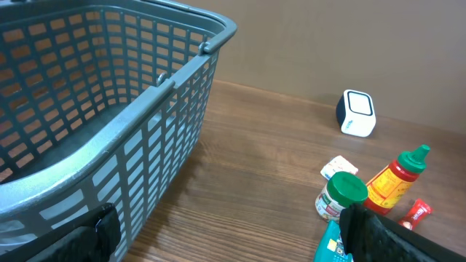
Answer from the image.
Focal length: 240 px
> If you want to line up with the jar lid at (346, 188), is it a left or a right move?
right
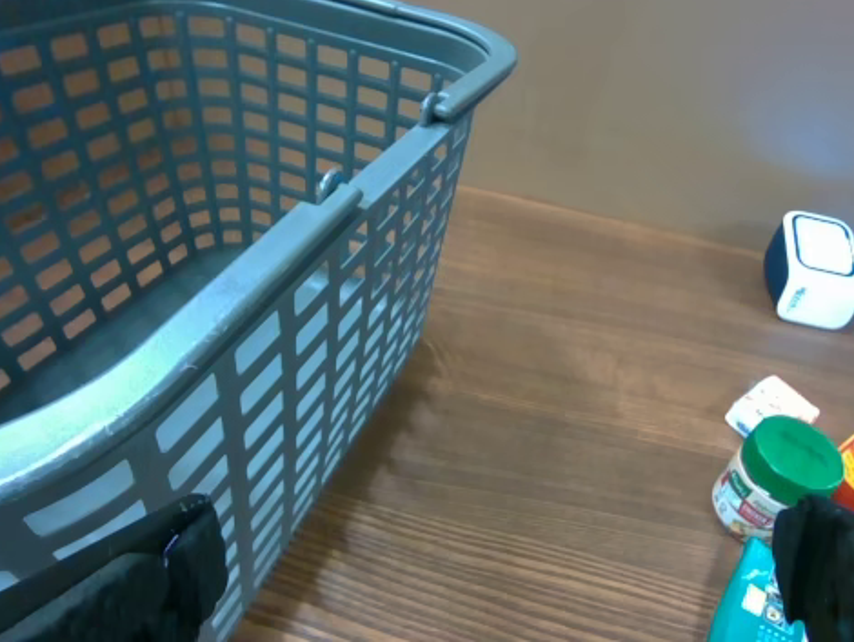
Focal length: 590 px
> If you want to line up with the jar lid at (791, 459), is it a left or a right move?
right
